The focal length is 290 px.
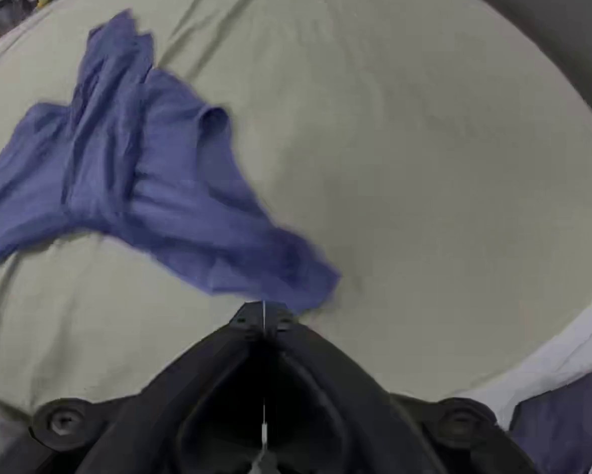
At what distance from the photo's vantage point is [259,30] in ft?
1.146

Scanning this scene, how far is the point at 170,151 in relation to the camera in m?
0.271

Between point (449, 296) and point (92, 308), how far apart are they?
1.056 ft

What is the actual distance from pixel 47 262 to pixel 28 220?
0.244 feet

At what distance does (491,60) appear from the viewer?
308 mm

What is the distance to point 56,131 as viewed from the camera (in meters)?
0.303

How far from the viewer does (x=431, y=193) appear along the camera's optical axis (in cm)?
25.0

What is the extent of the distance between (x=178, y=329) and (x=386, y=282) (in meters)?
0.175

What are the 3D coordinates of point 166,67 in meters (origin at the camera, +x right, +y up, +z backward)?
(-0.186, 0.241, -0.333)

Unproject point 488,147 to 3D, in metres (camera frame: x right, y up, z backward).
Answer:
(0.216, 0.086, -0.262)

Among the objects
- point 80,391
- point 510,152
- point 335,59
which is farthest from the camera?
point 335,59

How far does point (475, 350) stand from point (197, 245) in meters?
0.255

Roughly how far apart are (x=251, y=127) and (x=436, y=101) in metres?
0.220

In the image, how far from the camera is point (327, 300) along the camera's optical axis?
226 millimetres

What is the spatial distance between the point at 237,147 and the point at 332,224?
126 millimetres

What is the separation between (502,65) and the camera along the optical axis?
304 mm

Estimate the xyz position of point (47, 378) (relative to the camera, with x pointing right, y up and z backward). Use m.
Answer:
(-0.246, -0.167, -0.202)

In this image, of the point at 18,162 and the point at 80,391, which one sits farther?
the point at 18,162

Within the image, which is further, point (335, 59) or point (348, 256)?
point (335, 59)

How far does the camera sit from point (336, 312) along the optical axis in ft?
0.732

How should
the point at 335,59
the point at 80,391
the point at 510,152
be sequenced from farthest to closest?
1. the point at 335,59
2. the point at 510,152
3. the point at 80,391

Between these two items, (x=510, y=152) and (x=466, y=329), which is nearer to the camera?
(x=466, y=329)

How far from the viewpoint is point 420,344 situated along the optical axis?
210 millimetres
